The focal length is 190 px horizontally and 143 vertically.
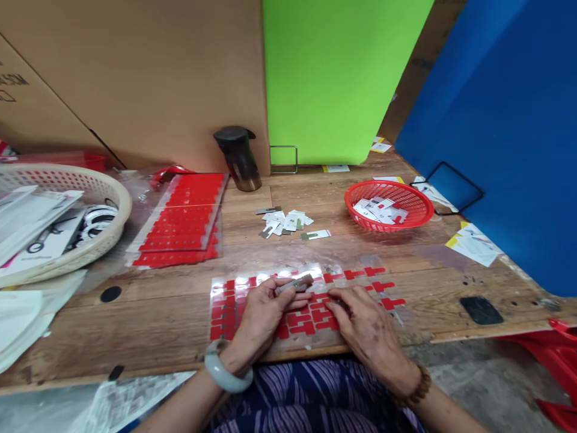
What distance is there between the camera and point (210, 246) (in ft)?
1.29

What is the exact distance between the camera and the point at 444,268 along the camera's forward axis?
1.155 ft

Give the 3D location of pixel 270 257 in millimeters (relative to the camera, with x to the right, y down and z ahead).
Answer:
(-37, 108, 376)

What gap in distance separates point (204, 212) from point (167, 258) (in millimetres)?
153

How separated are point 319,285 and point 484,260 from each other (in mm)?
331

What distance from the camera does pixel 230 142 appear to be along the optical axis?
388 millimetres

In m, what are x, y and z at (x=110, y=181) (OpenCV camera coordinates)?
(-0.375, -0.097, 0.395)

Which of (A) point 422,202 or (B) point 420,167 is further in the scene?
(B) point 420,167

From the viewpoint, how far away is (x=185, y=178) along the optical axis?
21.73 inches

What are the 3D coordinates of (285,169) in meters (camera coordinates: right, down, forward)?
(-0.009, -0.196, 0.596)

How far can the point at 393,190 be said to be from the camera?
1.461ft

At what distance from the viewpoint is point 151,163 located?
0.53 metres

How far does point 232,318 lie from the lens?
300mm

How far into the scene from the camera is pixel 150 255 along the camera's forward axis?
0.38m

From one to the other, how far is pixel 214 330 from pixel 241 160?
43.1 cm

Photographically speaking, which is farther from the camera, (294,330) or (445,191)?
(445,191)

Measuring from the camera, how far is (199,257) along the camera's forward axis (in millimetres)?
374

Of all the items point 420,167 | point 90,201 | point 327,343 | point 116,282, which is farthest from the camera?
point 420,167

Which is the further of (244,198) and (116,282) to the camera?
(244,198)

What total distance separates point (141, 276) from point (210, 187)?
0.31 meters

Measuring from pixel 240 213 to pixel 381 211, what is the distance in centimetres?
33.1

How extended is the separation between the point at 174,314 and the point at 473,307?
488 millimetres

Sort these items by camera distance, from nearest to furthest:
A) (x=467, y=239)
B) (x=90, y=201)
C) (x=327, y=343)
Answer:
(x=327, y=343) < (x=467, y=239) < (x=90, y=201)
